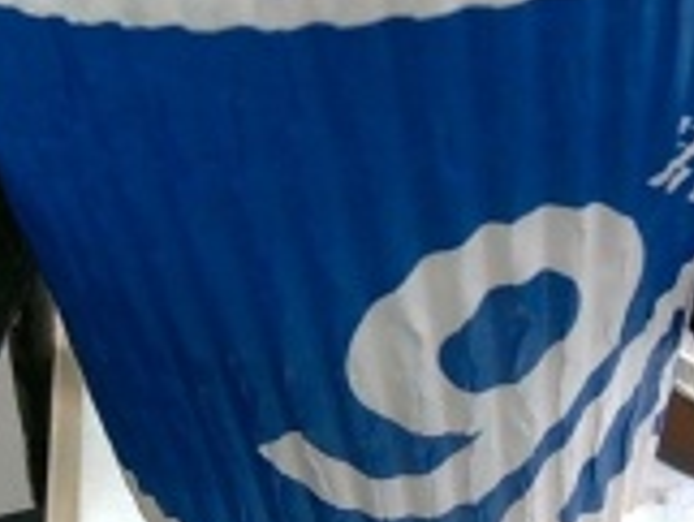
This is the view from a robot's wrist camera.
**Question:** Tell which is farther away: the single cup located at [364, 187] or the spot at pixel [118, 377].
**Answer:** the spot at pixel [118, 377]

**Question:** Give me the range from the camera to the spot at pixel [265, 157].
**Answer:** 6.3 centimeters

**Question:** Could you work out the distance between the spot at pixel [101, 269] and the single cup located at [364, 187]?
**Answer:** 2.5 centimeters

